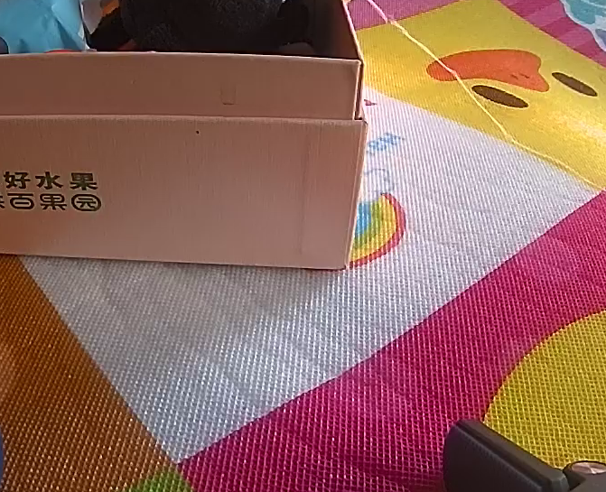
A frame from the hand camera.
How much extra distance from the camera does point x=391, y=47 have compared with point x=509, y=384? Round it. Reply in plain English. -> Looks like 0.20 m.
How much extra distance from the camera does point x=387, y=2 have compared with point x=446, y=379? Round it. Reply in plain English. -> Looks like 0.26 m.
How much extra distance from the camera does point x=480, y=53 have compared with point x=315, y=491? Round it. Reply in plain English. -> Looks like 0.24 m.
Tell me how far into the scene point x=281, y=385 sits, measured from the camera. Round it. Reply in plain English. -> Depth: 0.17 m.
